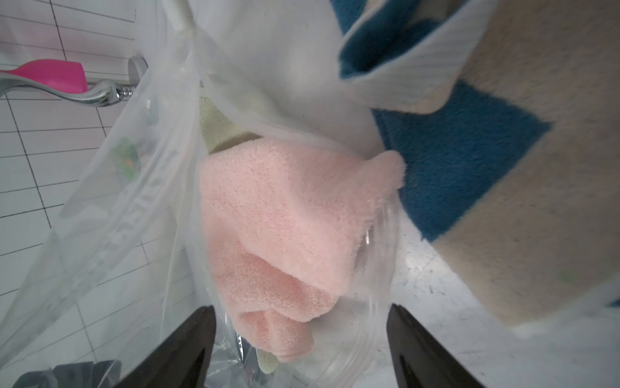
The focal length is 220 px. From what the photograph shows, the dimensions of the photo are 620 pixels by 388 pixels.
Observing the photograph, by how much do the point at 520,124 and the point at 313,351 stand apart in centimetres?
30.4

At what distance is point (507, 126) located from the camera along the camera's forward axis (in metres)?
0.101

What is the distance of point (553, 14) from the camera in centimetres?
8.5

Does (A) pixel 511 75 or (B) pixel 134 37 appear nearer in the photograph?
(A) pixel 511 75

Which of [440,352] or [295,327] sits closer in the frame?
[440,352]

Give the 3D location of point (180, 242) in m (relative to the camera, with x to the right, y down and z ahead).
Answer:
(-0.419, 0.153, 0.742)

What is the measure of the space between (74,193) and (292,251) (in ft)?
2.483

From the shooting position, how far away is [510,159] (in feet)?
0.340

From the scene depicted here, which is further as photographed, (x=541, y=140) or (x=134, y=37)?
(x=134, y=37)

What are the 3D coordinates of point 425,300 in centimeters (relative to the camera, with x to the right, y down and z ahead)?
(9.2, 7.4, 16.2)

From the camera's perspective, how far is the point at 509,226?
0.112m

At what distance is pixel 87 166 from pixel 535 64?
892 millimetres

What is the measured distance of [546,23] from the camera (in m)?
0.086

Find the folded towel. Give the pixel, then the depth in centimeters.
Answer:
[284, 208], 15.8 centimeters

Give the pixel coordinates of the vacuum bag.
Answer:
[140, 208]

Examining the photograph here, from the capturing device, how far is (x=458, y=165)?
11.9 cm

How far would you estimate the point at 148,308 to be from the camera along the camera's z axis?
2.166ft

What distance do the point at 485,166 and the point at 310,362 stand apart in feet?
1.011

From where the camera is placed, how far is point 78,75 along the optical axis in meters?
0.496
